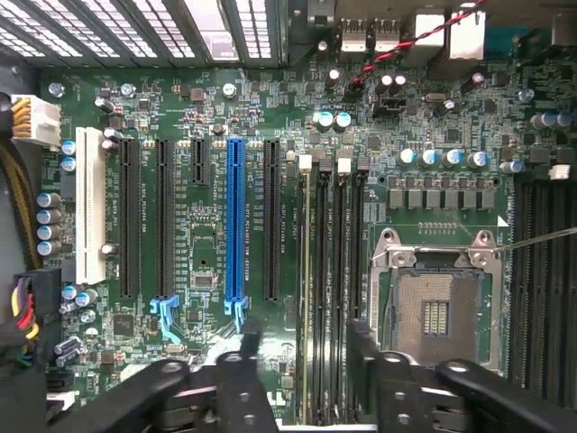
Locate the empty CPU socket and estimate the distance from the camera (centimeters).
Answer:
[435,308], 20.5 centimeters

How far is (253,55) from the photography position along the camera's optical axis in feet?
0.618

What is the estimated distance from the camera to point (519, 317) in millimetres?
203

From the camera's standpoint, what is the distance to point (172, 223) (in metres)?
0.204

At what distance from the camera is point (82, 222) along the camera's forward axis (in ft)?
0.636

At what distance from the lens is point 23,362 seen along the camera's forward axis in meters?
0.182

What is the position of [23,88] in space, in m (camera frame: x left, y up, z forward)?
(0.150, 0.075, 0.199)

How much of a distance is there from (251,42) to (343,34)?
50mm

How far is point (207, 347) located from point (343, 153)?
0.137 m

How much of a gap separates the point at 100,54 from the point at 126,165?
2.34 inches

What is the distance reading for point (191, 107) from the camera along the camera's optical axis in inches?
8.07

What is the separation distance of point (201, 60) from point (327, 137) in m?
0.082

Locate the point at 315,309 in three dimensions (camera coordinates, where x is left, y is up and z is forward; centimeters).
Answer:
(-1.6, -5.1, 20.4)

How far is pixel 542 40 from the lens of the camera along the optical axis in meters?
0.187

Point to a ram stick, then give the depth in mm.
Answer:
(306, 271), 203 mm

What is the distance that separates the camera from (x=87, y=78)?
0.204 metres
